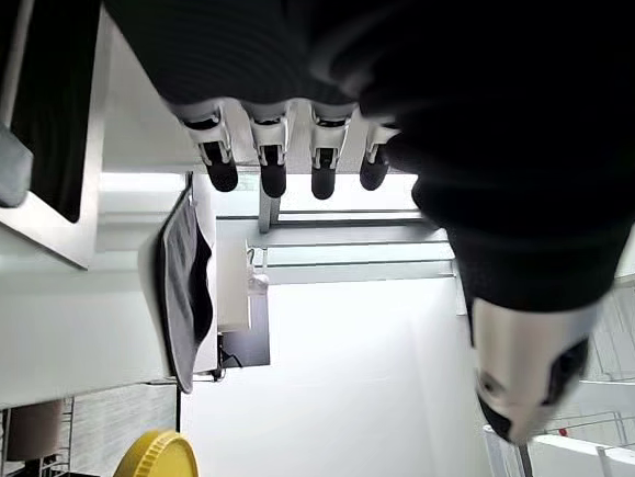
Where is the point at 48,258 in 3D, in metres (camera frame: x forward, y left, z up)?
(0.151, 0.117, -0.009)

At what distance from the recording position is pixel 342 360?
2.406 meters

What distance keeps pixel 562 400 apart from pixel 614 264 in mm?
42

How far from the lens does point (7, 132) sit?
130 millimetres

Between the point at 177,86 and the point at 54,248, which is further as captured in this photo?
the point at 54,248

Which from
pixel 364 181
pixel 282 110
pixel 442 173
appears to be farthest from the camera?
pixel 364 181

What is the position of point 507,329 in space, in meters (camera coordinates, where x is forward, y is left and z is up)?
(0.074, -0.042, -0.020)

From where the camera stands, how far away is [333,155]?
0.164 metres

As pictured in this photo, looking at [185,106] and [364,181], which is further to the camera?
[364,181]

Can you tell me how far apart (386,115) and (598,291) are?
5.2 centimetres

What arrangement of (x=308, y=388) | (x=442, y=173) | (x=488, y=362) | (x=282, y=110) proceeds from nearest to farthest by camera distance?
(x=442, y=173) < (x=488, y=362) < (x=282, y=110) < (x=308, y=388)

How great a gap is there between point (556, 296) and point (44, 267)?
18.3 cm

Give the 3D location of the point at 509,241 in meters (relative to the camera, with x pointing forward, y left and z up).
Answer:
(0.061, -0.034, -0.001)

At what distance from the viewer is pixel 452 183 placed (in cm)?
6.2

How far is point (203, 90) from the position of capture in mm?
84

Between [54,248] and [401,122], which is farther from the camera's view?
[54,248]

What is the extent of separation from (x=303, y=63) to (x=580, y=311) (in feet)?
0.242

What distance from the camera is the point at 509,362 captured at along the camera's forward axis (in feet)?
0.256

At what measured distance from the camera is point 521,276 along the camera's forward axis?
65 mm

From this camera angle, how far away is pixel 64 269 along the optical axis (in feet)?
0.532

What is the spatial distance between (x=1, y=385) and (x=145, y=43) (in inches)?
5.11

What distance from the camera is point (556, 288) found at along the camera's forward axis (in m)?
0.063

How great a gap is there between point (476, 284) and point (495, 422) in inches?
2.21
